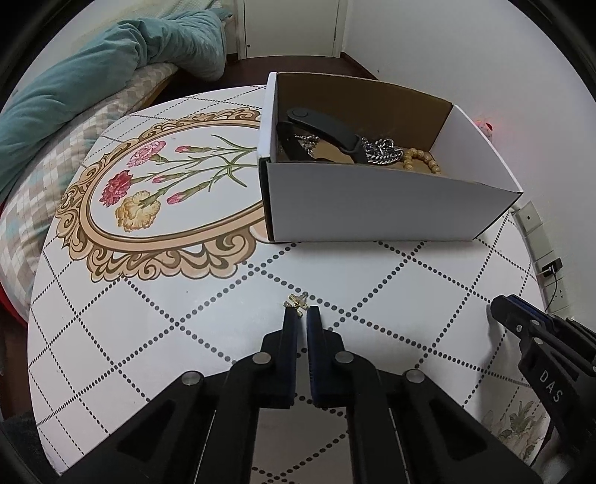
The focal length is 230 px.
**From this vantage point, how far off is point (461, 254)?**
15.7 centimeters

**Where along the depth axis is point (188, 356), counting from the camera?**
11.6 centimeters

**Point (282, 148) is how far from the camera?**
15.4 centimeters

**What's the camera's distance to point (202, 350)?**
11.8 centimeters

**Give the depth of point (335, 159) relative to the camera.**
19.0 centimeters

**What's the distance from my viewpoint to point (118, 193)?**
16.8 centimeters

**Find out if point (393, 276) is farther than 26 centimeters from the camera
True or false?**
false

